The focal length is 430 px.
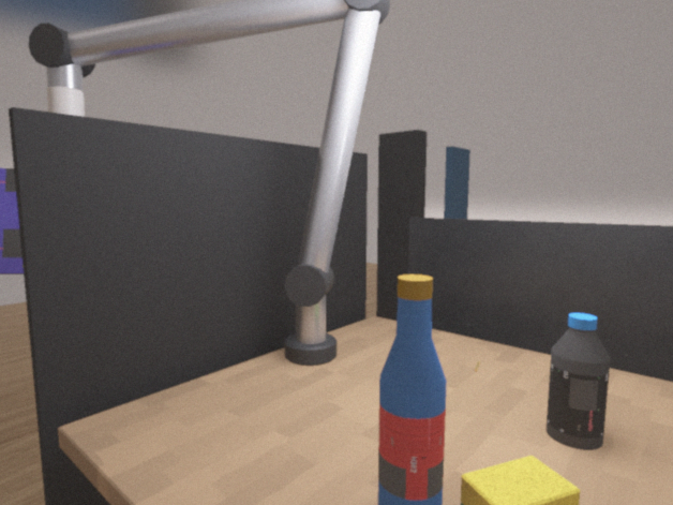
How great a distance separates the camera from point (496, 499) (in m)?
0.379

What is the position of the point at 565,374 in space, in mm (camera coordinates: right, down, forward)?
(277, 148, 517)

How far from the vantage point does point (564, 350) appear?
0.522 metres

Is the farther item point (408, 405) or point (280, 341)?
point (280, 341)

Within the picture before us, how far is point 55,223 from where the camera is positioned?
57.2cm

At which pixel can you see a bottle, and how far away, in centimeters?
(578,386), 50.8 centimeters

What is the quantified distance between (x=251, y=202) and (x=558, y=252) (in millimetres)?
689

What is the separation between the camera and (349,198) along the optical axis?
1039 mm

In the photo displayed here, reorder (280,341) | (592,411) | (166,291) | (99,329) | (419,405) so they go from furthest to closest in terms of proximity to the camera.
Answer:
(280,341) > (166,291) > (99,329) > (592,411) > (419,405)

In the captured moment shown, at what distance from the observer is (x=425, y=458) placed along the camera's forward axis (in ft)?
1.205

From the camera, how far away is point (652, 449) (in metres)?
0.516

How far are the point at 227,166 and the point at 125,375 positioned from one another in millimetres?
385

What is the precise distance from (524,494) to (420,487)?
0.323 feet

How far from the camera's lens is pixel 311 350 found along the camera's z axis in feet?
2.507

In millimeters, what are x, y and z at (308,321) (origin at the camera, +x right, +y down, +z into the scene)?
(-52, 125, 779)

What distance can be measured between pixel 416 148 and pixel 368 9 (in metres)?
1.595

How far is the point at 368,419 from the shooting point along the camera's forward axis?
0.584m
